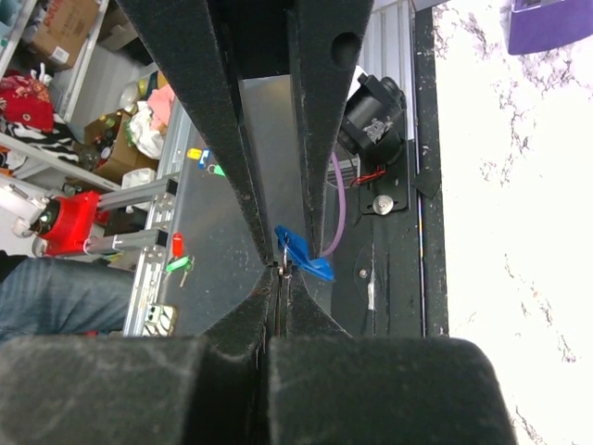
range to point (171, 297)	69.3 centimeters
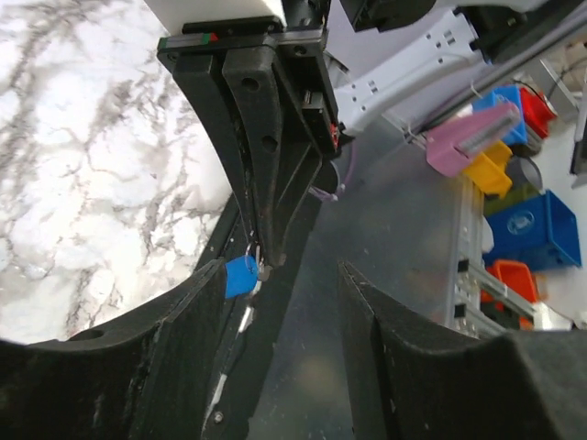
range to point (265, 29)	15.8 centimeters
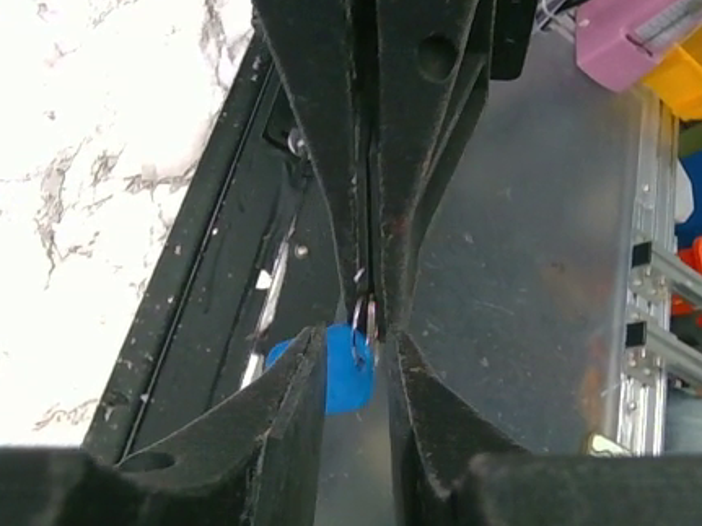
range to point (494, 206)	68.7 centimeters
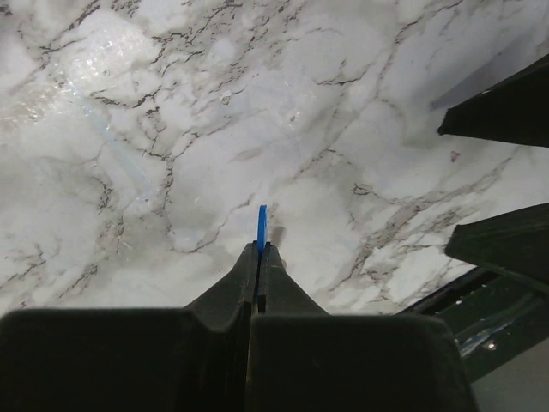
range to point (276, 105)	18.3 centimeters
